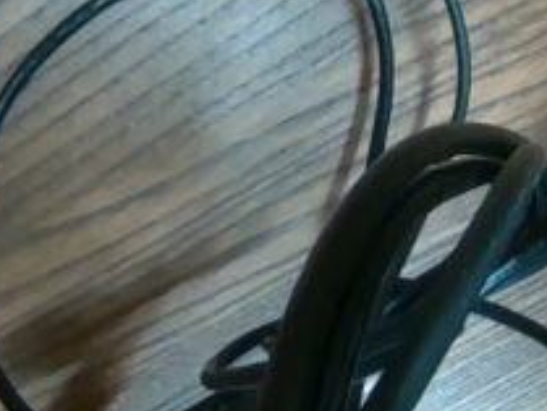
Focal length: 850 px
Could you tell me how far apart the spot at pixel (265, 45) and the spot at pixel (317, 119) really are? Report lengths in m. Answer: 0.029 metres
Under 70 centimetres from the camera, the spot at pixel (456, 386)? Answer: Yes
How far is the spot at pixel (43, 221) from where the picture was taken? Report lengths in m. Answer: 0.274 metres
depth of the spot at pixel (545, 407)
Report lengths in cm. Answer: 31.1 centimetres
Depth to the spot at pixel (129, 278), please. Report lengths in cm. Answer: 28.1 centimetres
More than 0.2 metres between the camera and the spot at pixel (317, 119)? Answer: Yes
